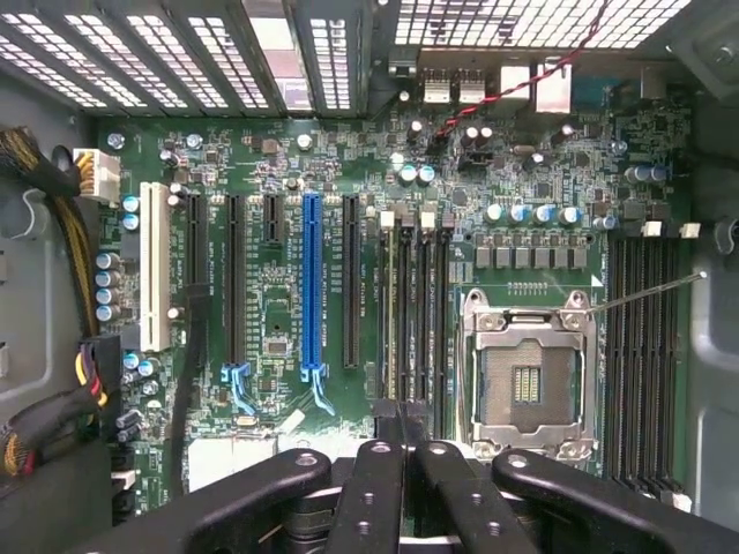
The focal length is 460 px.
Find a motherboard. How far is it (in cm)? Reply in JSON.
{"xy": [396, 260], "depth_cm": 24.4}
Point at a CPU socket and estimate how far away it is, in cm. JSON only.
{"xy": [532, 358], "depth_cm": 24.6}
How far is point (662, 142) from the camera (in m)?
0.249
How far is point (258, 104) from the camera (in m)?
0.227
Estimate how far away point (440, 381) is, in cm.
24.6
